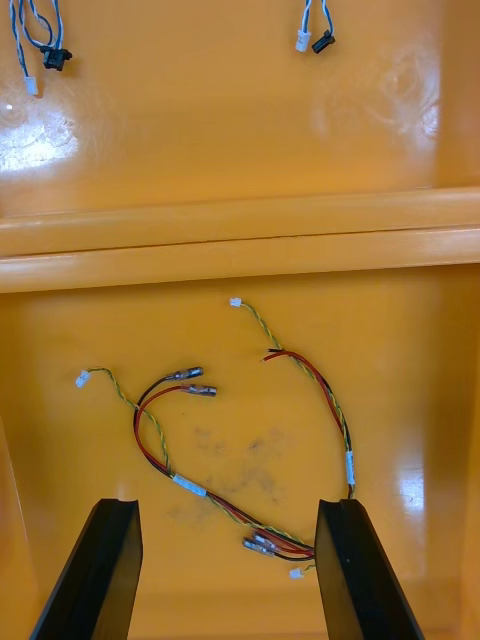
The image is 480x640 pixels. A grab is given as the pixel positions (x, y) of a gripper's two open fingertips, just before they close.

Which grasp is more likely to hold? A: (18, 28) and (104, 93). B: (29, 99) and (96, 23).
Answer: B

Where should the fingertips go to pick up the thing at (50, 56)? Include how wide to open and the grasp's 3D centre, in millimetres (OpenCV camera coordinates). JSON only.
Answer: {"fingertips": [[24, 104], [98, 12]], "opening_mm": 60, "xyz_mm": [-88, -133, 200]}

